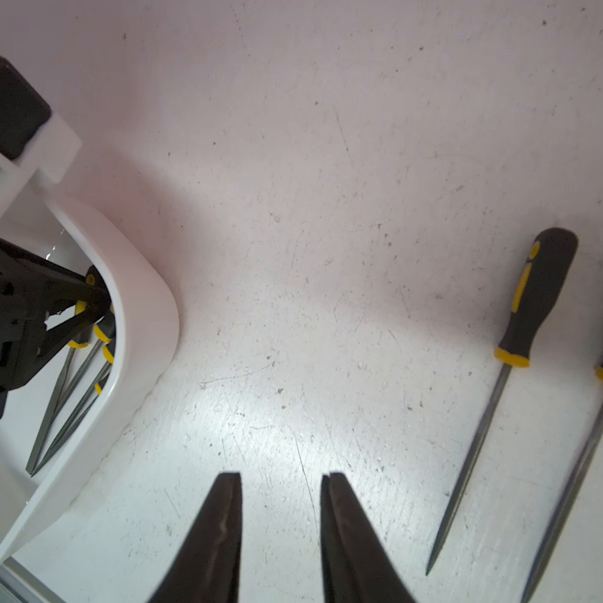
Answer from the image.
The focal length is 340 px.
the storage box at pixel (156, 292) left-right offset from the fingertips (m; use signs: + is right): -0.082
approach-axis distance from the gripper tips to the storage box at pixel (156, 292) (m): 0.125
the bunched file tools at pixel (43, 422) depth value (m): 0.277
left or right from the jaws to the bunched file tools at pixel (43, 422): left
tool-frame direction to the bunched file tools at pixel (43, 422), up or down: down
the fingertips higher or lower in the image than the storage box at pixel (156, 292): lower
